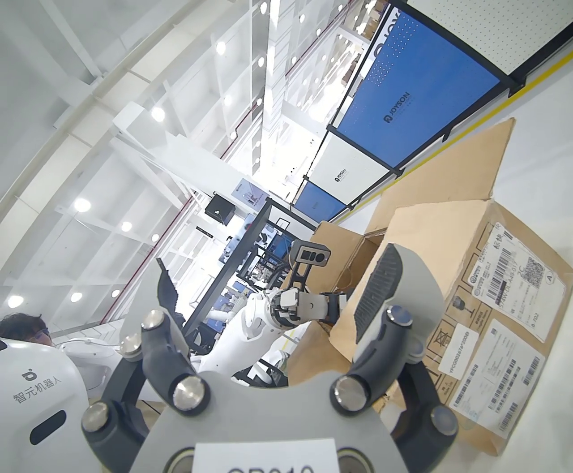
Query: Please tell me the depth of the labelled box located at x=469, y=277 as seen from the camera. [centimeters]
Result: 21.2
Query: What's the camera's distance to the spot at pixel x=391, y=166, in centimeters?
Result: 280.4
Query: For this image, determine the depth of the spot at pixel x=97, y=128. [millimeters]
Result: 3018
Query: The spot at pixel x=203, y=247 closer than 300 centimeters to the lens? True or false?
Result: false
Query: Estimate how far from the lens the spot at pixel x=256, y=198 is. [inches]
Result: 149.0
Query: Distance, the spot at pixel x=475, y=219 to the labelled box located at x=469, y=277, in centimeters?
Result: 6.3
